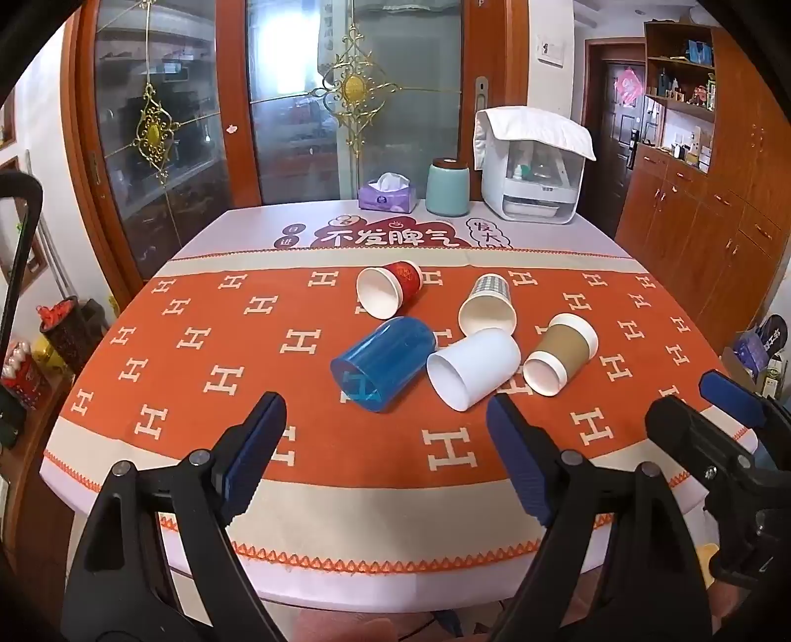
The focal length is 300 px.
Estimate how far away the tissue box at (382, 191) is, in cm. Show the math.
Actual size ≈ 14.7 cm
Edge pixels: (358, 189), (415, 194)
Size in the image = √((415 − 358)² + (194 − 189)²) = 57 px
Depth = focal length × actual size / size in the image = 300 × 14.7 / 57 = 77.4 cm
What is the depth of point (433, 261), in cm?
55.9
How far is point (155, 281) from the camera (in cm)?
52.3
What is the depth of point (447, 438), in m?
0.285
